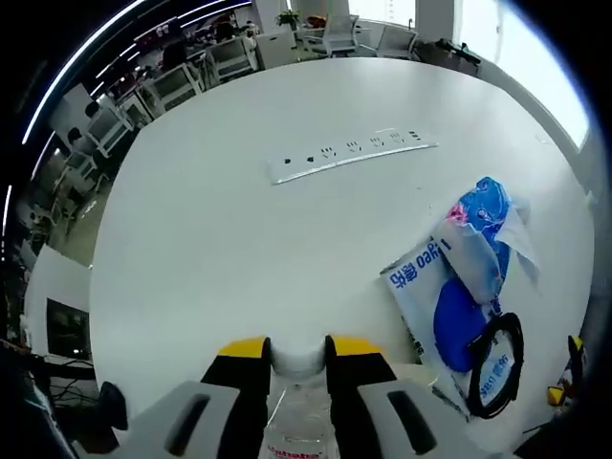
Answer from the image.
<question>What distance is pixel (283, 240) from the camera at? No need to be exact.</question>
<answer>7 in</answer>
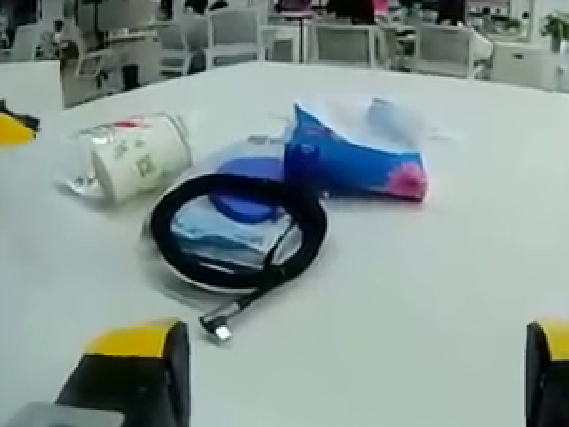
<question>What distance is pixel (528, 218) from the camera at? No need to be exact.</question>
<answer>12 in</answer>
